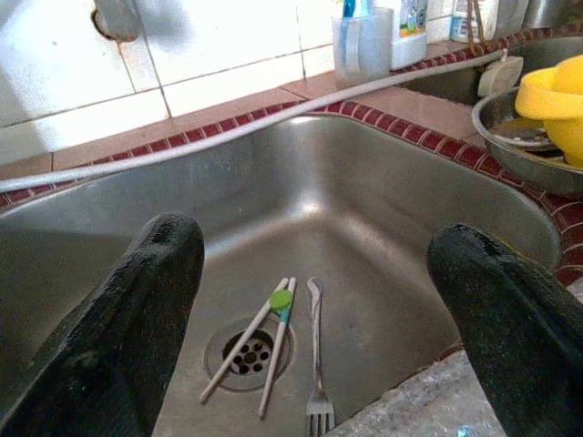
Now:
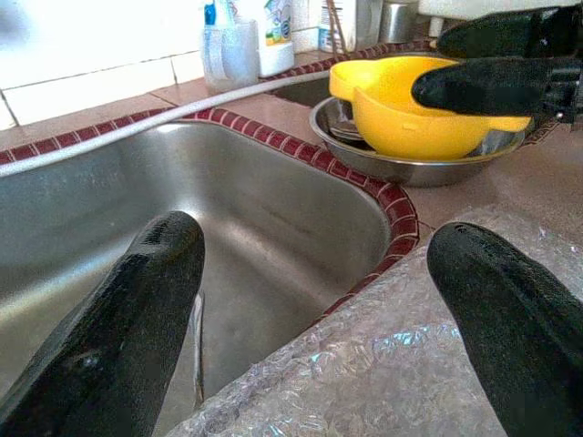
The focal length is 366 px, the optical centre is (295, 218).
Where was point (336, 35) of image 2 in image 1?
[473, 23]
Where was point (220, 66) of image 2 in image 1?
[355, 59]
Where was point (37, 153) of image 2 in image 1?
[187, 141]
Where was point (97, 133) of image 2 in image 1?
[236, 124]
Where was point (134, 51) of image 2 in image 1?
[270, 47]
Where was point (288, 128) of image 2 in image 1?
[426, 122]
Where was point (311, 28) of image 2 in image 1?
[445, 17]
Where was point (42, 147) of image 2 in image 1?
[191, 136]
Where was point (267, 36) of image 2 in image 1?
[401, 27]
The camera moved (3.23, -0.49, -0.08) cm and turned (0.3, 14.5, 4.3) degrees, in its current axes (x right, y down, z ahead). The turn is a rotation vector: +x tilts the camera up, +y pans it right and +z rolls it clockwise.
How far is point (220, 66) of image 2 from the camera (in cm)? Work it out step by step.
Match in image 1: (355, 59)
Lens distortion: small
Corrected for the turn = (355, 59) rotated by (-0.3, -14.5, -4.3) degrees = (250, 62)
Shift in x = 250 − 220 = 30 px
Pixels from centre = 250 − 295 = -45 px
Depth = (focal length × move right − pixels from centre × move ahead) ÷ shift = (366 × 3.23 − (-45) × (-0.08)) ÷ 30 = (1182.18 − 3.6) ÷ 30 = 1178.58 ÷ 30 = 39.3 cm
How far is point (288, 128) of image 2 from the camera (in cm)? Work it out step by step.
Match in image 1: (426, 122)
Lens distortion: small
Corrected for the turn = (426, 122) rotated by (-0.3, -14.5, -4.3) degrees = (321, 123)
Shift in x = 321 − 288 = 33 px
Pixels from centre = 321 − 295 = 26 px
Depth = (focal length × move right − pixels from centre × move ahead) ÷ shift = (366 × 3.23 − 26 × (-0.08)) ÷ 33 = (1182.18 − (-2.08)) ÷ 33 = 1184.26 ÷ 33 = 35.9 cm
